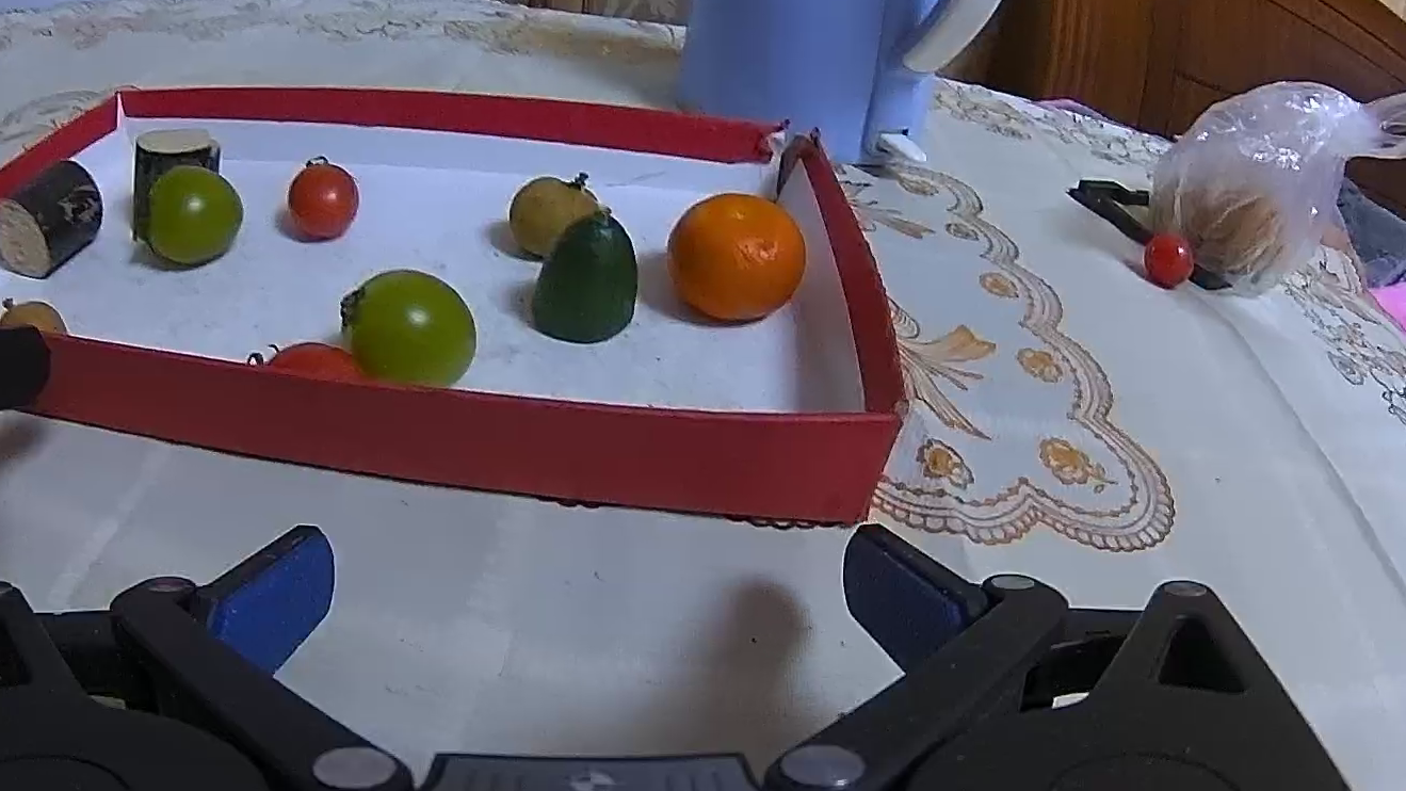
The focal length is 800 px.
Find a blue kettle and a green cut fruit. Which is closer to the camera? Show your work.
Blue kettle: pixel (826, 14), depth ~ 36.5 cm
Green cut fruit: pixel (590, 279), depth ~ 23.2 cm
Depths: 23.2 < 36.5
Closer: green cut fruit
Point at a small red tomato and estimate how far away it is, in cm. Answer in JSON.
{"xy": [323, 197], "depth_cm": 27.2}
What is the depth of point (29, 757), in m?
0.05
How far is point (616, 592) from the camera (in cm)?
16.8
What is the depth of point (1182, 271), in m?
0.32
